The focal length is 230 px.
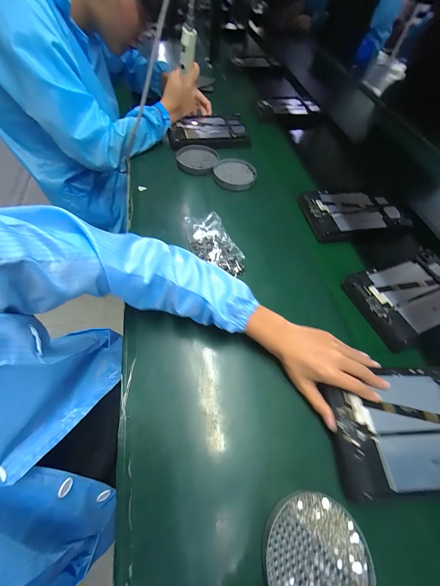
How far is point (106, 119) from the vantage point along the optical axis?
560 millimetres

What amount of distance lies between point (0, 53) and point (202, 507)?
34.92 inches

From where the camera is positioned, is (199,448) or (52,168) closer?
(199,448)

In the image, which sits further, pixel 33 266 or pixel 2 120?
pixel 2 120

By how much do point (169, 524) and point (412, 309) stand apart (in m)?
0.508

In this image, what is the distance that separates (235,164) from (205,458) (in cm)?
66.9

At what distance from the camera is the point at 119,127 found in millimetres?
599

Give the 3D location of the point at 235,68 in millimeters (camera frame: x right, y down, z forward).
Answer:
(80, -1134, 1152)

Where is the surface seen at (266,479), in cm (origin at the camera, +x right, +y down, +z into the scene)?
(5.8, 23.2, 28.4)

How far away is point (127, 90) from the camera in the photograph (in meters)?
0.862

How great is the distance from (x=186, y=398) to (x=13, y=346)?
21.4 cm

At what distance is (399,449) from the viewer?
0.968ft

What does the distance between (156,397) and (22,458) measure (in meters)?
0.148

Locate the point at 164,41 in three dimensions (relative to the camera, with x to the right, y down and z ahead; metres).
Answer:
(-0.302, -1.360, 1.236)

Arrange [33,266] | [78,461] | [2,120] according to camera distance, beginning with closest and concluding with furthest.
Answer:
[33,266] < [78,461] < [2,120]

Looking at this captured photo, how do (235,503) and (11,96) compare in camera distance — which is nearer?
(235,503)

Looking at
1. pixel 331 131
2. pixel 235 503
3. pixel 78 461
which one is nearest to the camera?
pixel 235 503

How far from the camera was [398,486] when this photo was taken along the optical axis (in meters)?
0.270

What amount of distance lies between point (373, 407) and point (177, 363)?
0.939 ft

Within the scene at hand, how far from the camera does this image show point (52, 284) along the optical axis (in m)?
0.236

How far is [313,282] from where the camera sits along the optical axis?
1.867 ft

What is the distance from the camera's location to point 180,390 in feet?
1.107

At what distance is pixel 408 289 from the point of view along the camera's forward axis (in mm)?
451
